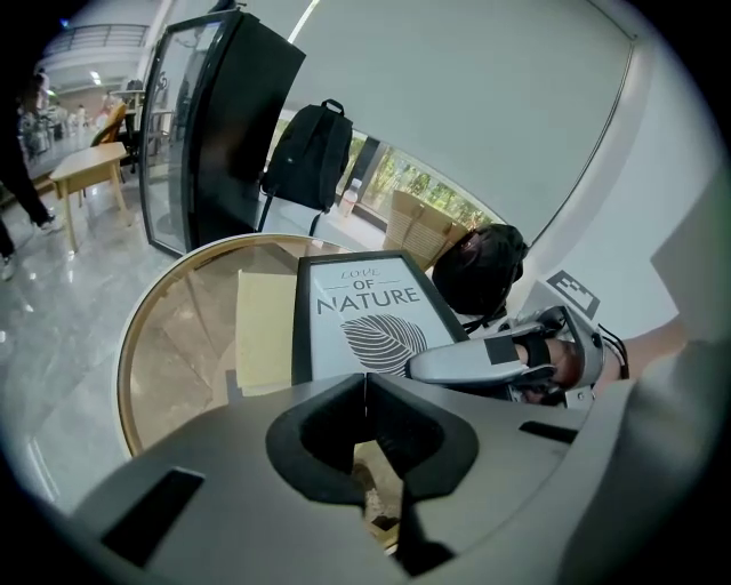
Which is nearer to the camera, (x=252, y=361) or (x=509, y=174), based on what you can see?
(x=252, y=361)

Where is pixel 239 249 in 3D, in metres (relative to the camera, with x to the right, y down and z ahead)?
(-0.278, -0.090, 0.328)

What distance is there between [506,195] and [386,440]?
948 mm

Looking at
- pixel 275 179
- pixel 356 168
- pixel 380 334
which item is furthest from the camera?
pixel 356 168

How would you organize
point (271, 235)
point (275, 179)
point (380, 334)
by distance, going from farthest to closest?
point (275, 179) > point (271, 235) > point (380, 334)

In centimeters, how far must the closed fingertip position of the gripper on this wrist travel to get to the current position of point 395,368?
2.8

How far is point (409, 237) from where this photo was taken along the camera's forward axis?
69.1cm

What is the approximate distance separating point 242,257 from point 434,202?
0.957 meters

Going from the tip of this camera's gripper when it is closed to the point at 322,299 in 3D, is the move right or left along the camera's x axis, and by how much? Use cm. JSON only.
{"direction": "left", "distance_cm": 5.3}

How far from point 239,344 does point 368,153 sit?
979 mm

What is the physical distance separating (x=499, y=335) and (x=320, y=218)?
795 millimetres

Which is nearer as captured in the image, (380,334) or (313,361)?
(313,361)

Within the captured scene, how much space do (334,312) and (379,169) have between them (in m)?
1.028

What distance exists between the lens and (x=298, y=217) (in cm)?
78.6

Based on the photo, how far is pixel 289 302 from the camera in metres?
0.218

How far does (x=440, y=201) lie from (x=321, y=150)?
2.199ft

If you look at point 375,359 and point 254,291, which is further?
point 254,291

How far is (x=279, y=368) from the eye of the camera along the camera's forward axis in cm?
15.9

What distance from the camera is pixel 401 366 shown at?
13.2 cm

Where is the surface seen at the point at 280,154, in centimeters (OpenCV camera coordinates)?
(-37.8, -60.7, 60.9)

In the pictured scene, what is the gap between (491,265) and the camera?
48.9 centimetres

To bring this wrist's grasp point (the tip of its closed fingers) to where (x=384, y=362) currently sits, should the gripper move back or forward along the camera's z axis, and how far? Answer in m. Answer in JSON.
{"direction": "forward", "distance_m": 0.025}

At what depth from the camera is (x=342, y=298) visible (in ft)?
0.601

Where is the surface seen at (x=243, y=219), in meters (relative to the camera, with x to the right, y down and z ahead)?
(-0.674, -0.393, 0.807)

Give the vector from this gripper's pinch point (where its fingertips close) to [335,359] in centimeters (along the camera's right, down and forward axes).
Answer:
(-3.2, 0.3, 2.5)

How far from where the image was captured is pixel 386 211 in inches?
39.46

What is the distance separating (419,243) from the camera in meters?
0.692
